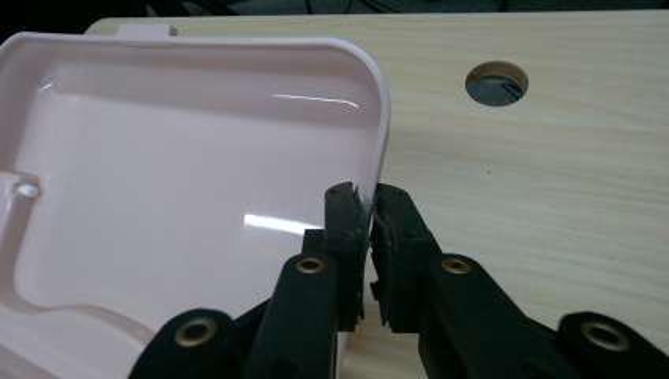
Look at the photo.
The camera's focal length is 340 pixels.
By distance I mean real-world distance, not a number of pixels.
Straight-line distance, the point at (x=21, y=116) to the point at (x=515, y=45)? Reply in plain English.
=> From the point at (x=21, y=116) to the point at (x=515, y=45) it is 37.7 cm.
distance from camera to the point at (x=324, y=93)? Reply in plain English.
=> Relative to the camera, the point at (x=324, y=93) sits at a depth of 16.7 cm.
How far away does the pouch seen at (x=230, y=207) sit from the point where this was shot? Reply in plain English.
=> I'd need a view that shows the pouch, and this one doesn't.
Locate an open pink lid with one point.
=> (x=198, y=182)
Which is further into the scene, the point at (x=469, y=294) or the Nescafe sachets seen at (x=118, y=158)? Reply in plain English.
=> The camera can't see the Nescafe sachets from here.
